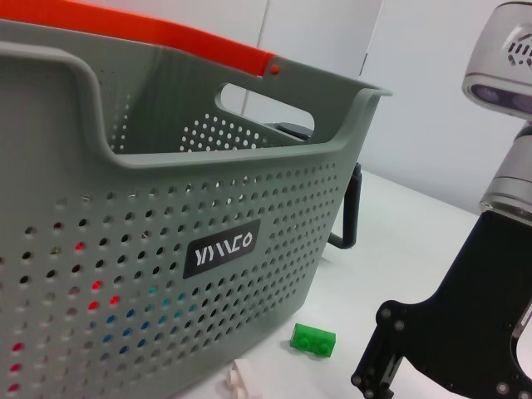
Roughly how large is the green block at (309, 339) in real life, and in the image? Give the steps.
Actual size ≈ 3.1 cm
Edge pixels: (293, 335), (334, 346)
Apparent size = √((334 − 293)² + (346 − 335)²) = 42 px
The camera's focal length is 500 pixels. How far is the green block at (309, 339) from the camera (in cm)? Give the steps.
Distance from the camera = focal length × actual size ÷ apparent size = 500 × 3.1 ÷ 42 = 36.9 cm
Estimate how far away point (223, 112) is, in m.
0.489
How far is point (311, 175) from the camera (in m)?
0.321
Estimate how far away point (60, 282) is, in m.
0.198
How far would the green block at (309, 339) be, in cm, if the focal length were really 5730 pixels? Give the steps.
Distance from the camera = focal length × actual size ÷ apparent size = 5730 × 3.1 ÷ 42 = 422.9 cm
